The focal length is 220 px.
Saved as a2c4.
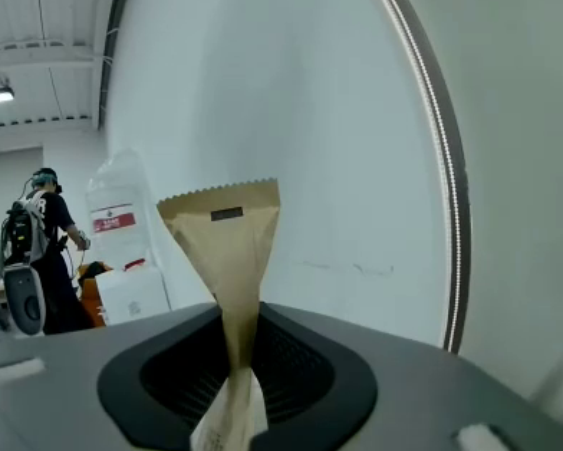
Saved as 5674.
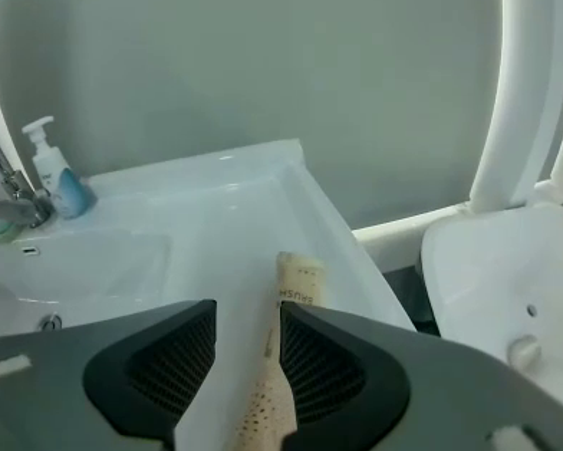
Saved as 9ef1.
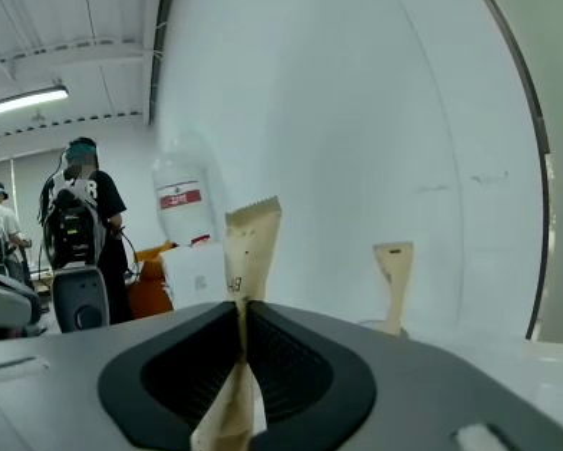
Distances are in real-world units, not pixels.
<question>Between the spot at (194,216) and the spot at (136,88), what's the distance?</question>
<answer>291.9 cm</answer>
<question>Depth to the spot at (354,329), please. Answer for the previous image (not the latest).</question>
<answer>7.4 cm</answer>
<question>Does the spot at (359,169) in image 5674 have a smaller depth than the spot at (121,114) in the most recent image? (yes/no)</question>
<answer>yes</answer>
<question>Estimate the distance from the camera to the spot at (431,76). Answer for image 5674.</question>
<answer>45.4 cm</answer>
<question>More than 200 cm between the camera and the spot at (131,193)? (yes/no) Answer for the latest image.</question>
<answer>yes</answer>
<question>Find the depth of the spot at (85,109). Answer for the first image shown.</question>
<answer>232.4 cm</answer>
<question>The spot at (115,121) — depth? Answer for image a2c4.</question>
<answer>144.2 cm</answer>
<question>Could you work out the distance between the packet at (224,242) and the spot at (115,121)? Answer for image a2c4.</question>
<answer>217.2 cm</answer>
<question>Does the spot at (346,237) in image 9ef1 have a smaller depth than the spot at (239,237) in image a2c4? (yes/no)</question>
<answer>no</answer>
